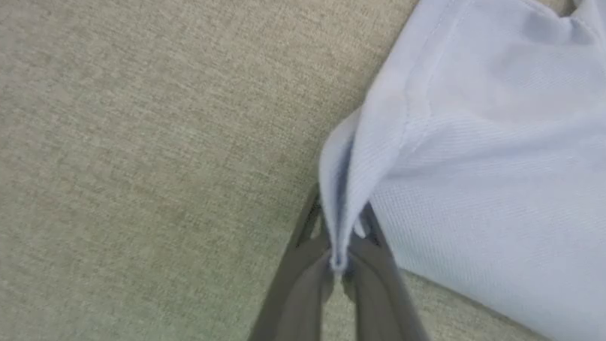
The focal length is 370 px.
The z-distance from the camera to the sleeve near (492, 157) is 13.1 cm.
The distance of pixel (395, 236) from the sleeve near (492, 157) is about 4.8 cm.
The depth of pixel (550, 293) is 13.0 cm.
